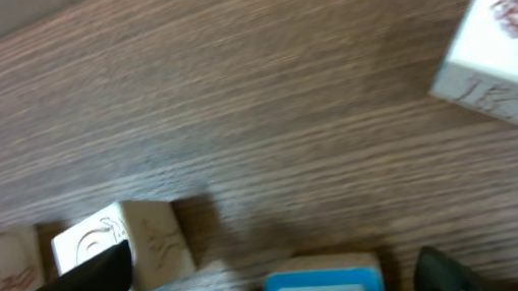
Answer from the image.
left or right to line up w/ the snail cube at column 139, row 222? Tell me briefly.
Hmm, left.
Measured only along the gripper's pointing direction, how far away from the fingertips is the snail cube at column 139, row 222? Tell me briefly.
It's 0.6 inches.
